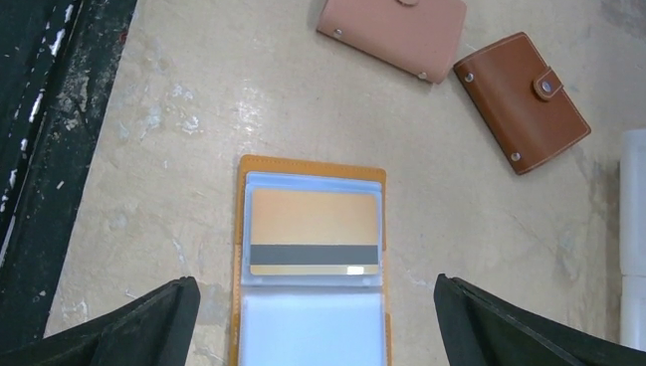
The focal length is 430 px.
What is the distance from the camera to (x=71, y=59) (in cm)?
29.0

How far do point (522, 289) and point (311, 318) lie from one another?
0.558 feet

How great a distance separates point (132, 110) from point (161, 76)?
1.22 inches

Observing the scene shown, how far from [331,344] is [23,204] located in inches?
8.01

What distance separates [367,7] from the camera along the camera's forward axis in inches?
12.67

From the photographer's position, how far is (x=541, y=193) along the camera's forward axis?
0.354m

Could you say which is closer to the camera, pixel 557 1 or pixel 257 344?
pixel 257 344

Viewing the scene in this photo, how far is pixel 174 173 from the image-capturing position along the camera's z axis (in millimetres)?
276

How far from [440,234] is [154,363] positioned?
0.813 ft

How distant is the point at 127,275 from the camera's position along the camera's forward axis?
254 millimetres

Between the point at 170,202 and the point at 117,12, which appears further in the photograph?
the point at 117,12

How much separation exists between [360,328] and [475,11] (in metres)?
0.288

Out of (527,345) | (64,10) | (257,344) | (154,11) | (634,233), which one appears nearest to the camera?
(527,345)

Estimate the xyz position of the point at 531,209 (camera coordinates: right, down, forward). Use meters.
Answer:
(0.168, 0.021, 0.348)

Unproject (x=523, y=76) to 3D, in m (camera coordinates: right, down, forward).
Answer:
(0.163, -0.087, 0.353)

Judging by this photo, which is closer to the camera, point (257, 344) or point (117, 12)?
point (257, 344)

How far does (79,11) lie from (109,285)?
186 millimetres

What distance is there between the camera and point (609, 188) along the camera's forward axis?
377mm

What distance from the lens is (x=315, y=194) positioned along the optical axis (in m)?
0.288

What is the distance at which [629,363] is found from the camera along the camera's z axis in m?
0.066

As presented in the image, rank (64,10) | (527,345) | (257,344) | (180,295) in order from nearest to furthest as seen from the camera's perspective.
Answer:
(527,345), (180,295), (257,344), (64,10)

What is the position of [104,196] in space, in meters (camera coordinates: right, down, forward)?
(-0.133, 0.008, 0.261)

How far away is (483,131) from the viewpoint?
0.352 metres
